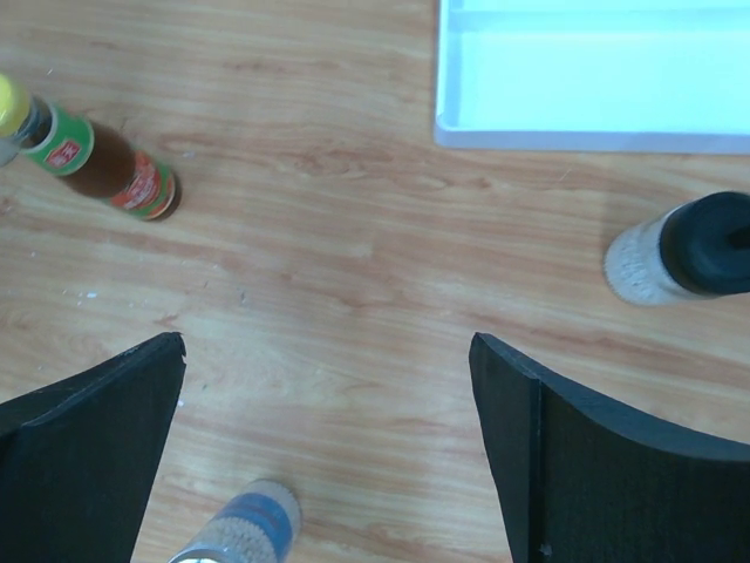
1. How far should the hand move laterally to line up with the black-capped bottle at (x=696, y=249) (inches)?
For the black-capped bottle at (x=696, y=249): 8.4 in right.
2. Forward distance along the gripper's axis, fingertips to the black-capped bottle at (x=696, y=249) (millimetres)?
Around 125 mm to go.
